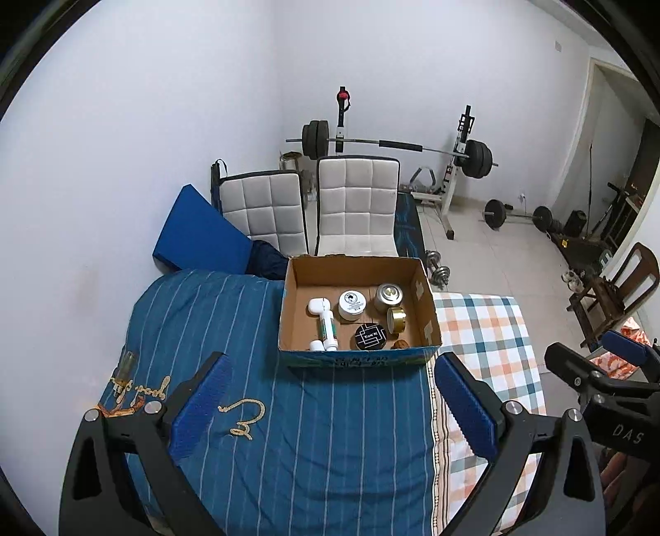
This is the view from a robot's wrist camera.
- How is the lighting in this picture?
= The room is brightly and fairly evenly lit, so things are easy to see.
- I need to know: is the gold tin at (396,320) over 80cm from the camera? Write 1 for yes and 0 for no.
= 0
- What depth would a depth sensor at the camera report for the white tube at (326,326), in centimetres? Leave out the unit.
= 56.8
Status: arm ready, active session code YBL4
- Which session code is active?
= The active session code is YBL4.
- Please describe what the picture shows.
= A wide-angle view of a white-walled room shows black grippers with blue pads in front of an open box of small containers on a striped blue cover, with two padded chairs and a barbell on a rack behind.
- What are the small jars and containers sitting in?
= An open cardboard box
- Could you estimate how far the black round tin at (368,336) is from the camera, in centimetres? Leave out the unit.
= 55.5
